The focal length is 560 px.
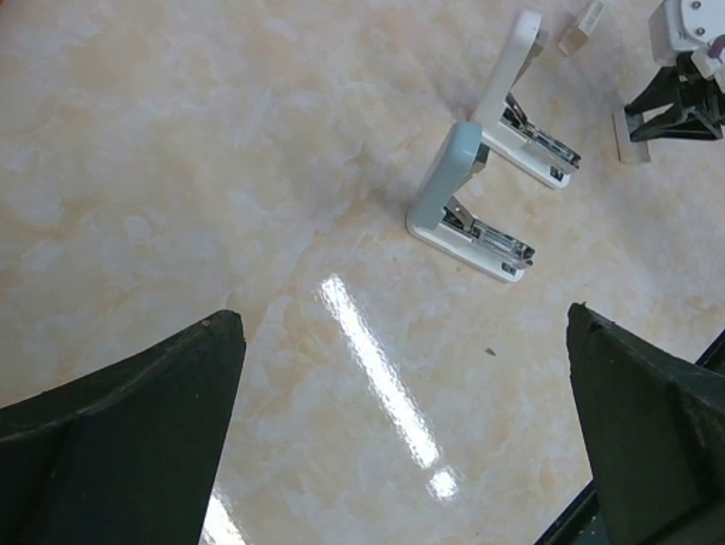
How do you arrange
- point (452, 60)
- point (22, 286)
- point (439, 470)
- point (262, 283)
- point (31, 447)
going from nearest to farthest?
1. point (31, 447)
2. point (22, 286)
3. point (262, 283)
4. point (439, 470)
5. point (452, 60)

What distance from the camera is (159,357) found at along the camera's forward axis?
0.361 ft

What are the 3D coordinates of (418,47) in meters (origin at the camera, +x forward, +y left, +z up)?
(0.447, -0.046, 0.185)

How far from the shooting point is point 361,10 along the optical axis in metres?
0.431

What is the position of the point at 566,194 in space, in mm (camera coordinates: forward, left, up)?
(482, -182, 70)

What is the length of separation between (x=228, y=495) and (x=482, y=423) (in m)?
0.180

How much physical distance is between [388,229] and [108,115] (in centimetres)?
19.3

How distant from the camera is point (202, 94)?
0.364m

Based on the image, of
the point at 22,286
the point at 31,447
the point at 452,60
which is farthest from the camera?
the point at 452,60

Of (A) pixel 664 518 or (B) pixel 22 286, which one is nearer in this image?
(A) pixel 664 518

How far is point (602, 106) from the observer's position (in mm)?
528

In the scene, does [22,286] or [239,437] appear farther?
[239,437]

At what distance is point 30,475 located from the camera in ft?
0.232

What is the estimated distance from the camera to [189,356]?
0.117 m

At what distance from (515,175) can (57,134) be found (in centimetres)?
33.4

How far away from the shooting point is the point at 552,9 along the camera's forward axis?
1.728 feet

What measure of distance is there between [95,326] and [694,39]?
419mm

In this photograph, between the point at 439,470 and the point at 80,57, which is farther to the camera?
the point at 439,470

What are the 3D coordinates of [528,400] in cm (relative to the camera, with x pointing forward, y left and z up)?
(42.0, -12.7, -9.8)

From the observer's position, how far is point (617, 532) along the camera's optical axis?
4.35 inches

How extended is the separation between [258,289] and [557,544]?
0.287 meters

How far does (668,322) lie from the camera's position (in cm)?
50.4

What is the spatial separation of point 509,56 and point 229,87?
189 millimetres
